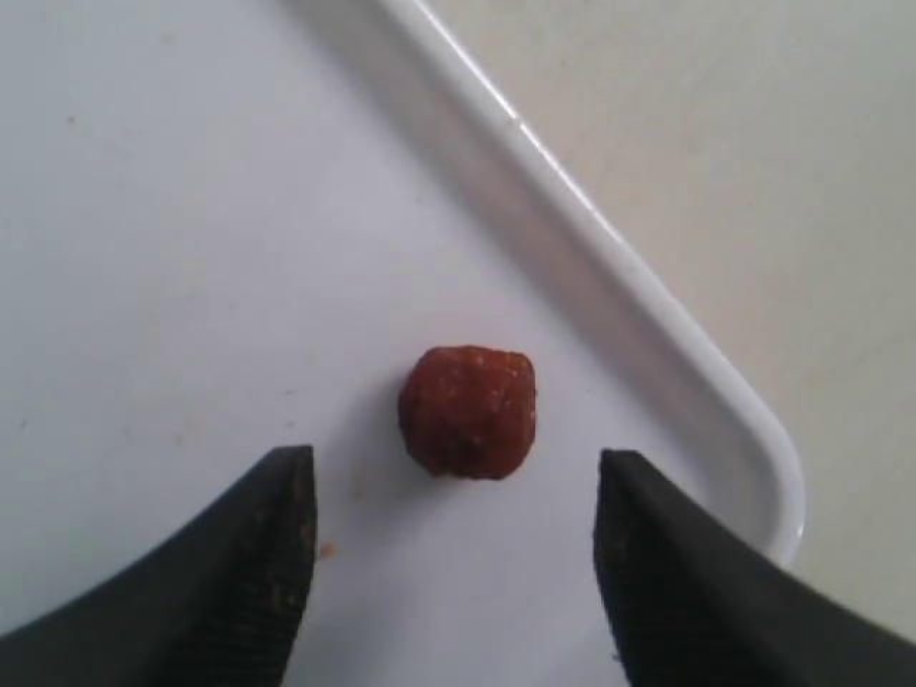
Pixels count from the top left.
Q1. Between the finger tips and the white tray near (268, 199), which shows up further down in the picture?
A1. the finger tips

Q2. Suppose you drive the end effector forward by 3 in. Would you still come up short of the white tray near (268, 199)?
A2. no

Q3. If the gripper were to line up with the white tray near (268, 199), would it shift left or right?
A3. left

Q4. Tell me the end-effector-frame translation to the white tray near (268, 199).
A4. left by 1.6 in, up by 1.7 in and forward by 1.6 in

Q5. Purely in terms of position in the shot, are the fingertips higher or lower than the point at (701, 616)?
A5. higher

